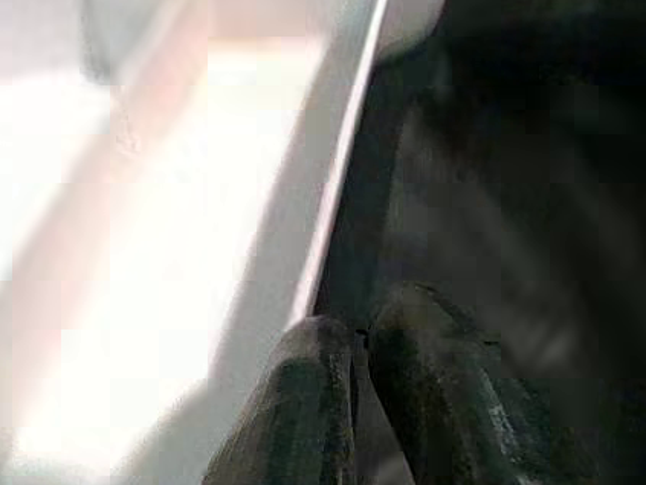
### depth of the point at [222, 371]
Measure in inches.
Roughly 5.4 in.

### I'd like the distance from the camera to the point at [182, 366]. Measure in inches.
Around 5.4 in.

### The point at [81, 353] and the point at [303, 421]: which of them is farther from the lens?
Probably the point at [81, 353].

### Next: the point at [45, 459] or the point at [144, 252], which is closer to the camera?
Closer: the point at [45, 459]

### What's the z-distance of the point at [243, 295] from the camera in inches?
I'd say 5.9 in.

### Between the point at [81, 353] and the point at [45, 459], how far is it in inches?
The distance is about 1.0 in.

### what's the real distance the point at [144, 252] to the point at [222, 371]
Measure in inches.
I get 1.6 in.

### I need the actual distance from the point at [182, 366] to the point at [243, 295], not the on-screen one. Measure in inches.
0.9 in or so.

